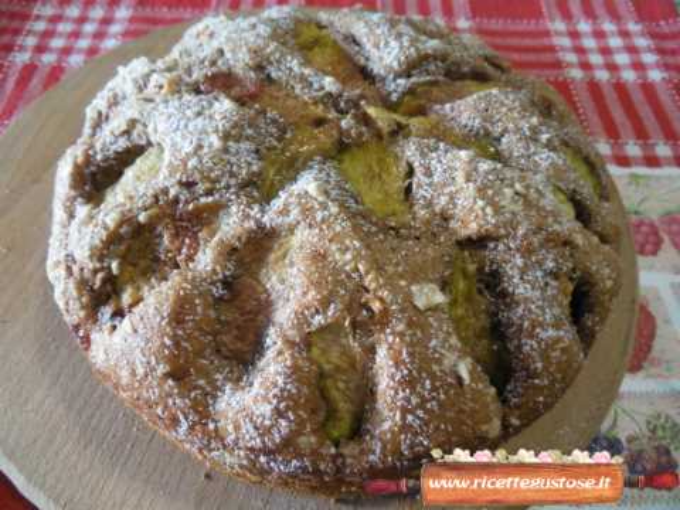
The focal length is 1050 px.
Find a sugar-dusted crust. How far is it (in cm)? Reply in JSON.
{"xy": [323, 251], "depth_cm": 41.9}
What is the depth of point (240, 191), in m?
0.439
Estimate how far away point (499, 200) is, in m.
0.437
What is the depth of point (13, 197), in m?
0.552
